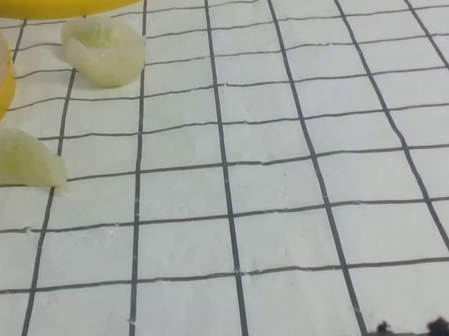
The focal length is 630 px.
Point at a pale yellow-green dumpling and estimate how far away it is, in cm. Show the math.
Location: (103, 43)
Opposite edges: (64, 52), (144, 52)
Size in pixels = 144 - 64 = 80 px
Actual size ≈ 5.6 cm
Distance = focal length · actual size / size in pixels = 630 · 5.6 / 80 = 44.1 cm
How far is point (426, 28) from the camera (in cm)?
44.8
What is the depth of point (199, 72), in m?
0.44
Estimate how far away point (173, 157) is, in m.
0.37
